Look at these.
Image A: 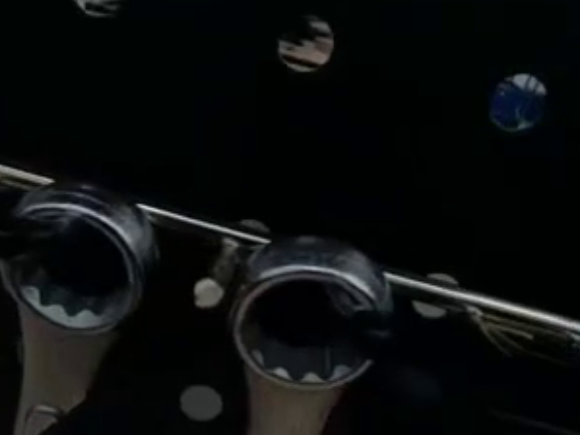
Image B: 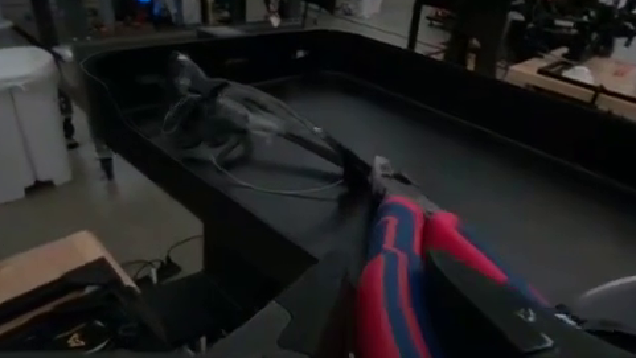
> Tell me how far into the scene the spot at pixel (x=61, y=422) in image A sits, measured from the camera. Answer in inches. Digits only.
3
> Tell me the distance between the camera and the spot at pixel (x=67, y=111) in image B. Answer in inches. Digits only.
82
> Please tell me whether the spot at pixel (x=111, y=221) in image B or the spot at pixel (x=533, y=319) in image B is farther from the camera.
spot at pixel (x=111, y=221) in image B
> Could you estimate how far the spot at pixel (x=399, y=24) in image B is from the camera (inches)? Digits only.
190
